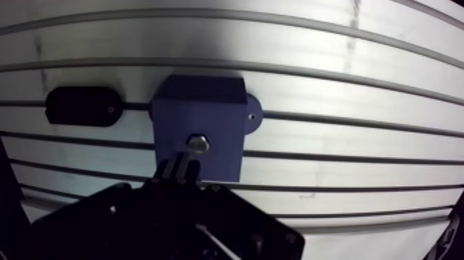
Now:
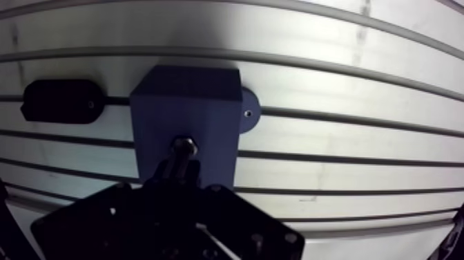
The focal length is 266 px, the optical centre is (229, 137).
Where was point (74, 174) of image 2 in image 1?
[91, 174]
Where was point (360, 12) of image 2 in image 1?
[349, 24]
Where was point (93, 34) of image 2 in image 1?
[113, 46]
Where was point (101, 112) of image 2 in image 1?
[119, 116]
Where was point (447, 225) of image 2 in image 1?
[442, 222]
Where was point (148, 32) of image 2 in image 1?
[163, 46]
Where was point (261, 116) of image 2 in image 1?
[263, 119]
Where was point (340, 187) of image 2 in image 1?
[337, 184]
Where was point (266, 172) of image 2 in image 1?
[269, 170]
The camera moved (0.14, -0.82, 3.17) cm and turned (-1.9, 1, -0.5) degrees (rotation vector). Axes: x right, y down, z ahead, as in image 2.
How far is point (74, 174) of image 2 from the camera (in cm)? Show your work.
Same point in image 1: (91, 174)
Lens distortion: too large to triangulate
Depth by eye ~ 29.2 cm
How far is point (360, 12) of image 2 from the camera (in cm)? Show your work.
Same point in image 1: (349, 24)
Lens distortion: too large to triangulate
Depth by eye ~ 19.4 cm
